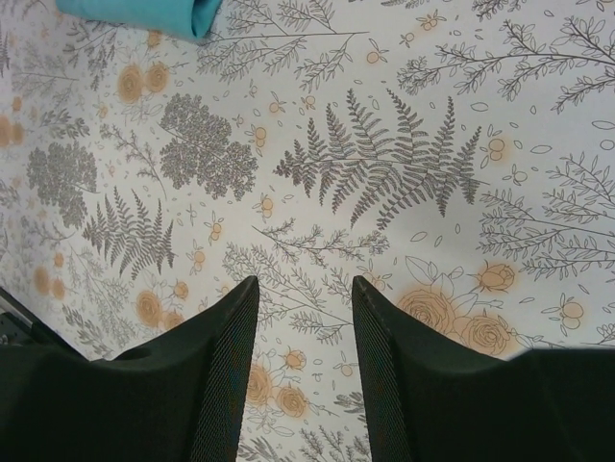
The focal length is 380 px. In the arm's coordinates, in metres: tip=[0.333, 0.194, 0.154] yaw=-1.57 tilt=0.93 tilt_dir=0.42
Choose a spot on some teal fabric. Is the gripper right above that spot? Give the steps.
Teal fabric: at (180, 18)
Spot straight below the gripper: (400, 253)
Offset right in the image ≈ -0.184 m
Offset up in the image ≈ 0.197 m
Image right, in the arm's axes = (cos(yaw), sin(yaw)) = (cos(-1.57), sin(-1.57)) = (0.001, -1.000)
Image up, in the arm's axes = (-sin(yaw), cos(yaw)) = (1.000, 0.001)
Move = offset right * image right + offset up * image up = -0.184 * (0.001, -1.000) + 0.197 * (1.000, 0.001) = (0.197, 0.184) m
New position = tip + move = (0.333, 0.194) + (0.197, 0.184) = (0.530, 0.378) m
Length of the move = sqrt(0.197^2 + 0.184^2) = 0.270 m
Lined up (within 0.02 m)? 0.270 >= 0.02, so no
